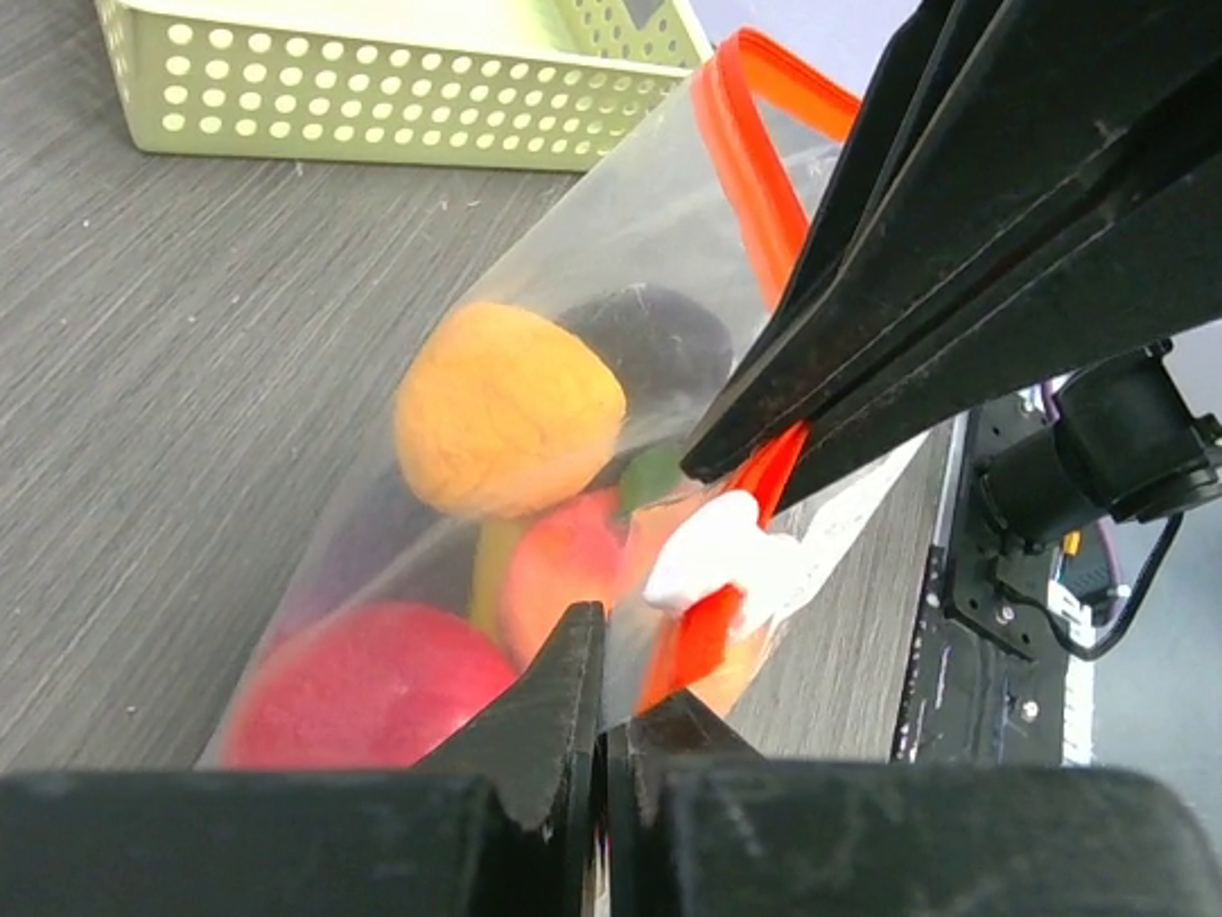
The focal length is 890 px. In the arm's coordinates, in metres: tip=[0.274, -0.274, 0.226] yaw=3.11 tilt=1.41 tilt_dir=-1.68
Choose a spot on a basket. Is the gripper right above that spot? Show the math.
Basket: pixel (513, 73)
Going straight down, the gripper lands at: (599, 624)
Gap right in the image ≈ 0.008 m (measured in the arm's xy plane; from this camera angle, the point appears left of the landing spot)
Gap up in the image ≈ 0.331 m
Image right, in the arm's axes = (cos(yaw), sin(yaw)) = (cos(3.11), sin(3.11)) = (-1.000, 0.032)
Image up, in the arm's axes = (-sin(yaw), cos(yaw)) = (-0.032, -1.000)
Move = gap right × image right + gap up × image up = 0.008 × (-1.000, 0.032) + 0.331 × (-0.032, -1.000) = (-0.019, -0.331) m
Goal = tip + move = (0.274, -0.274) + (-0.019, -0.331) = (0.255, -0.605) m
Distance to move = √((-0.019)² + (-0.331)²) = 0.332 m
Lined up (within 0.02 m)? 0.332 ≥ 0.02, so no
